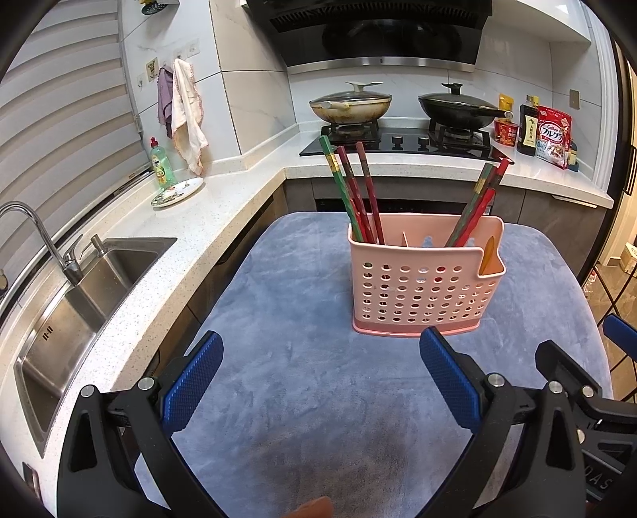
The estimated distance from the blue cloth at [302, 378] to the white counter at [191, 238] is 36.4 centimetres.
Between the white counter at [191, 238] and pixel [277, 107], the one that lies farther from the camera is pixel [277, 107].
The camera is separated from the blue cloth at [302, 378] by 27.4 centimetres.
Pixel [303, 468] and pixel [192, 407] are 20.3 centimetres apart.
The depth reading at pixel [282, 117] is 99.1 centimetres.
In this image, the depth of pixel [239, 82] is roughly 63.9 centimetres.
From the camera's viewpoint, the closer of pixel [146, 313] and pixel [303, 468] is pixel [303, 468].
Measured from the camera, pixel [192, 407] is 7.1 centimetres away.
